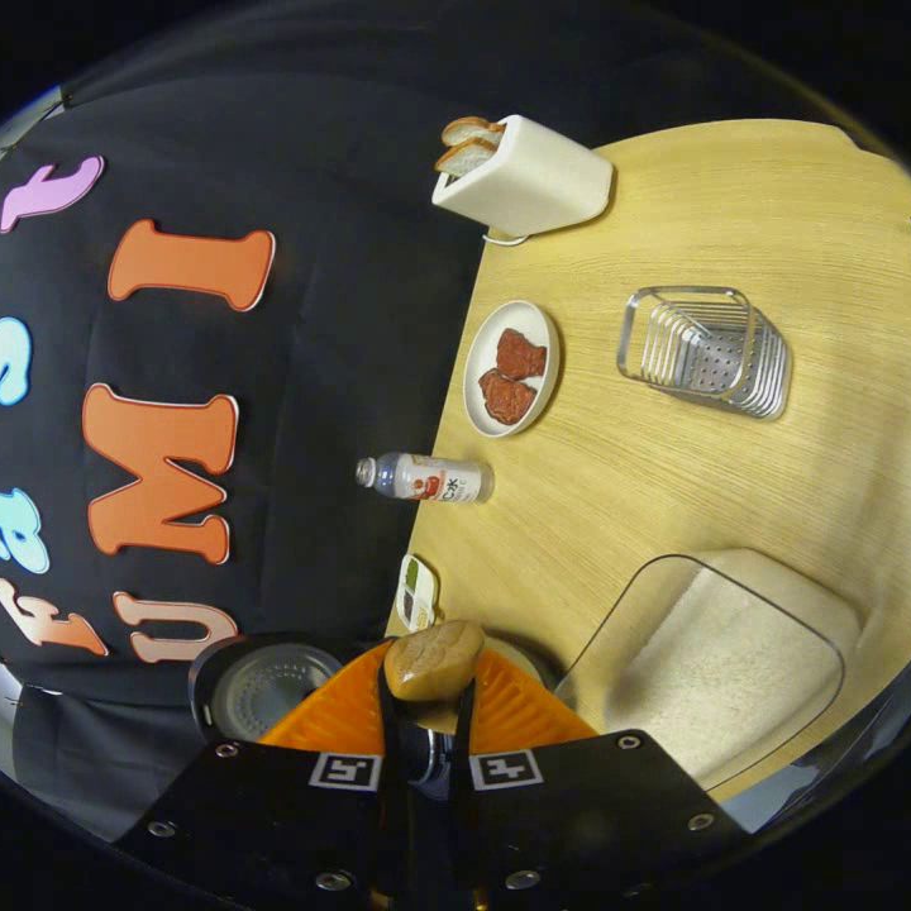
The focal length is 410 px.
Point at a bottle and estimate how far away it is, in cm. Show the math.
Location: (428, 478)
Endpoints: (355, 472), (492, 482)
Size in pixels = √((492 − 355)² + (482 − 472)²) = 137 px
Real size ≈ 18.6 cm
Distance = focal length × real size ÷ size in pixels = 410 × 18.6 ÷ 137 = 55.7 cm
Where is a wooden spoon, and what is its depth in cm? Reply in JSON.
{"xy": [433, 661], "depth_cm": 10.6}
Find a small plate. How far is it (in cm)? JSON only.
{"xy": [509, 370], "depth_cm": 52.5}
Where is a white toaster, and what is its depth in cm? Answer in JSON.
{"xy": [525, 184], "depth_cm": 32.8}
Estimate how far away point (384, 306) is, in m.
0.67
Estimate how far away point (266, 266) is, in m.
0.57
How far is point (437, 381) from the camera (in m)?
0.76
